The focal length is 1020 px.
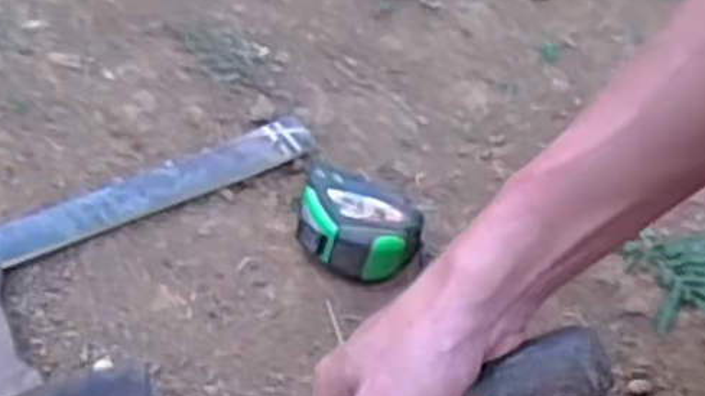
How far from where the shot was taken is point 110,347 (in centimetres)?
60.6

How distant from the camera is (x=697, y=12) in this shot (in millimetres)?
423

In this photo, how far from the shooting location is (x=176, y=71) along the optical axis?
752 millimetres

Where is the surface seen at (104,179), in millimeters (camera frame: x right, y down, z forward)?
(-166, -12, 682)

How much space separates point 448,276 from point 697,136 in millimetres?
119

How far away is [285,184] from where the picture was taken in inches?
27.55

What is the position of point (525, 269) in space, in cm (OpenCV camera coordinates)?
(7.4, 3.1, 43.6)

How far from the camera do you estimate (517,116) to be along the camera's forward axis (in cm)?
75.5

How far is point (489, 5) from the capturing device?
0.837 metres

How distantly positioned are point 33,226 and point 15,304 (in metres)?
0.052

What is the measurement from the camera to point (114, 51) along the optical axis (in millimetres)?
755

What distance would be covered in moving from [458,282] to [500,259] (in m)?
0.020

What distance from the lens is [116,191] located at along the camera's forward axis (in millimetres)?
670

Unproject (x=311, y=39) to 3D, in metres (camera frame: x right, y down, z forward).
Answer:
(-0.032, -0.124, 0.803)

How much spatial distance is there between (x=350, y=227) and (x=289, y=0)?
0.271 metres

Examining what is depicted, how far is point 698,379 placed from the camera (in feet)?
2.052
